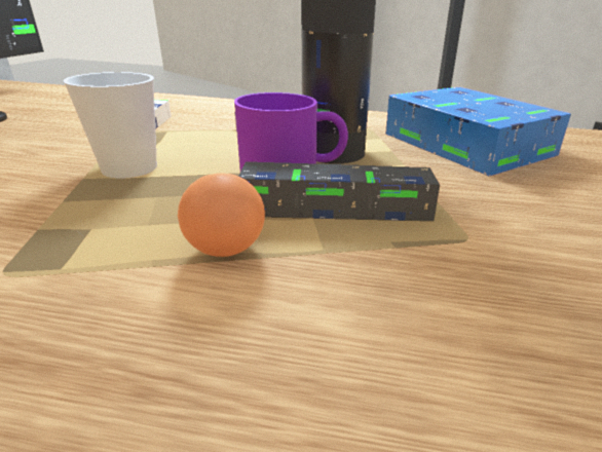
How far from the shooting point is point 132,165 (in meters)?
0.483

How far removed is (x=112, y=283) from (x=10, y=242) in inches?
4.63

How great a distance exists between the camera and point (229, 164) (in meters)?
0.526

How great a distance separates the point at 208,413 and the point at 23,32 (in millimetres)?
859

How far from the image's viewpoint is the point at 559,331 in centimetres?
26.0

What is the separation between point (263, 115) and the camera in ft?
1.392

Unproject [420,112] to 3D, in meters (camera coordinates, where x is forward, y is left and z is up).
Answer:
(0.567, -0.172, 0.163)

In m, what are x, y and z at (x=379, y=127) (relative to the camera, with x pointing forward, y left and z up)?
(0.679, -0.135, 0.166)

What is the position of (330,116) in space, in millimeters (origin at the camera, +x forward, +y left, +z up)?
(460, -35, 124)

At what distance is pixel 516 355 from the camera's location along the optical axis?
243 mm

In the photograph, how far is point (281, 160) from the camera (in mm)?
447

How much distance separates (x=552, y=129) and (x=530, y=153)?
48 mm

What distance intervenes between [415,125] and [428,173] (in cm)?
21.3

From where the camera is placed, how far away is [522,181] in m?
0.481

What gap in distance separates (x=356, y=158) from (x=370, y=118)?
0.225 metres

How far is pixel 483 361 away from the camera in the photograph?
0.791 ft

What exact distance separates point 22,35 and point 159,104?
339 mm

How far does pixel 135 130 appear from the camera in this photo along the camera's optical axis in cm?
46.5
